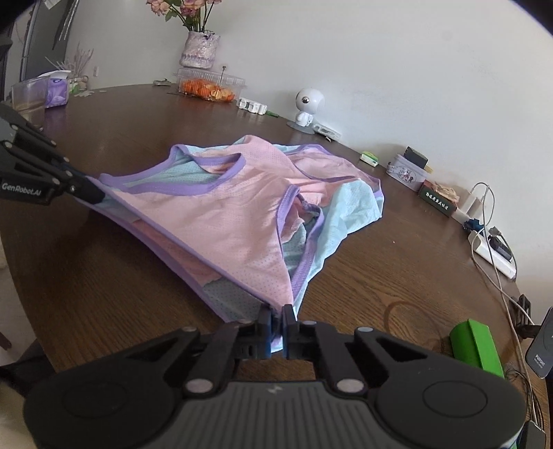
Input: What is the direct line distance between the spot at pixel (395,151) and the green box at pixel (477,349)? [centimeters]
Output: 64.1 centimeters
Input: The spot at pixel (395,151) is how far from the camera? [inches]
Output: 26.0 inches
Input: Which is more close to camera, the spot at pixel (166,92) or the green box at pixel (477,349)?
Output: the green box at pixel (477,349)
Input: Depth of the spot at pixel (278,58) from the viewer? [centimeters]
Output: 69.5 centimeters
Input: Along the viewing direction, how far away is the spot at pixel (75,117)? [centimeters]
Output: 37.3 centimeters
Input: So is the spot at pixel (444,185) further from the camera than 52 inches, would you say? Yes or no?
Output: no
